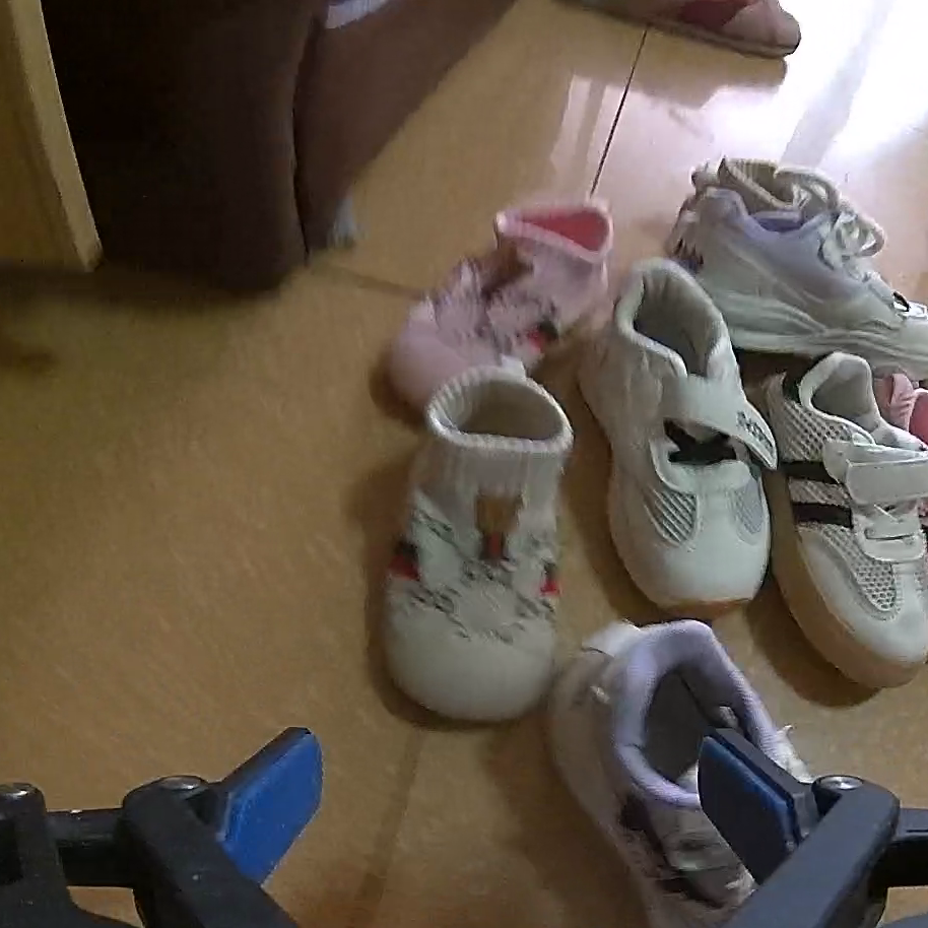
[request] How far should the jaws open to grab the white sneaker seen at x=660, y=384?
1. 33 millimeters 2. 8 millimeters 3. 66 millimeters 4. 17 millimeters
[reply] 3
